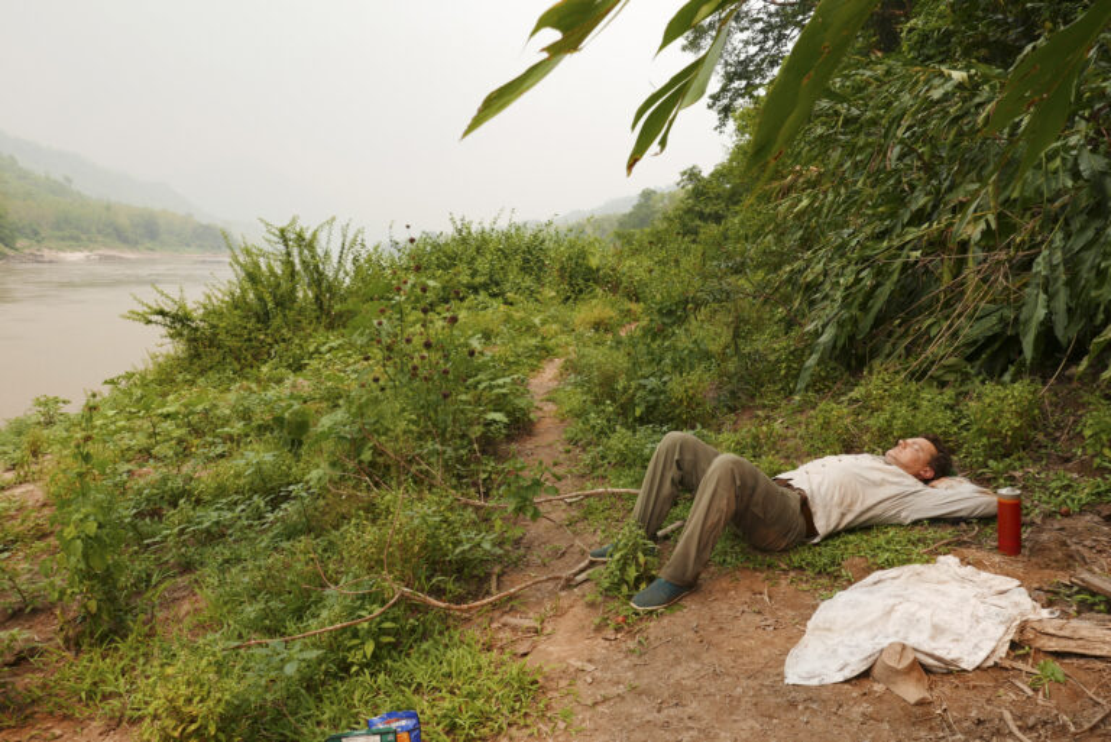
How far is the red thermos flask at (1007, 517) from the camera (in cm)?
230.7
